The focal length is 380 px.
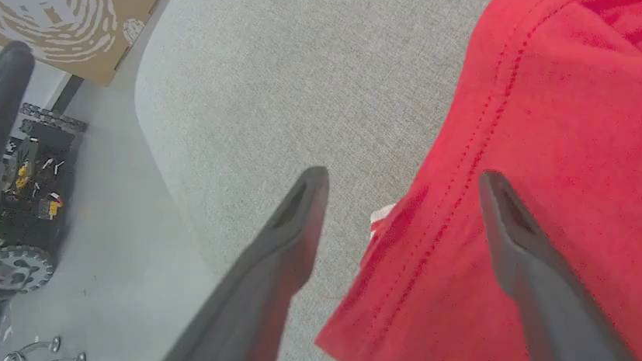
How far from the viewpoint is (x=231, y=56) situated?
0.992ft

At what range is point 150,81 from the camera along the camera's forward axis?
0.400 meters

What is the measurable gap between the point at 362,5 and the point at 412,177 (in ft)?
0.374

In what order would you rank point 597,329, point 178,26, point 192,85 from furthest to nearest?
point 178,26 > point 192,85 > point 597,329

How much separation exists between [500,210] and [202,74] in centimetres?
29.3

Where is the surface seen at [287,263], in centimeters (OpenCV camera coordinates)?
(-0.6, 1.7, 8.3)

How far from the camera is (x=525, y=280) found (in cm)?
7.1

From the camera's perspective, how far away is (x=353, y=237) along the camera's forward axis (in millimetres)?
186

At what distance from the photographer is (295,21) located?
25.7cm

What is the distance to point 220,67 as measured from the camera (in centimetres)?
30.9

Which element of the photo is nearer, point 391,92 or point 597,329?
point 597,329

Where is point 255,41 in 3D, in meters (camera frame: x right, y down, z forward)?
(-0.048, -0.103, 0.286)

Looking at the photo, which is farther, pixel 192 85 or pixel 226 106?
pixel 192 85

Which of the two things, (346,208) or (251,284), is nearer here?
(251,284)

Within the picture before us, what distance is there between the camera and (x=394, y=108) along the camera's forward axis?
18.3 centimetres

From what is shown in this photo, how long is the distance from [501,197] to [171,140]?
0.302 metres

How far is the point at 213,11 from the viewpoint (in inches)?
13.36

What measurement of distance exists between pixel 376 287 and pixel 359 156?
8.3cm

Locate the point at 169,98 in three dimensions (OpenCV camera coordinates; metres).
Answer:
(-0.130, -0.072, 0.354)

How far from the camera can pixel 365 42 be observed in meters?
0.207

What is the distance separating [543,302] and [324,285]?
0.138 metres

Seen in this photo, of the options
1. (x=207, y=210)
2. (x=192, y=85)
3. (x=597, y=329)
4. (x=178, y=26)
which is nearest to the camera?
(x=597, y=329)

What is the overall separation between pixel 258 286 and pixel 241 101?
222 mm
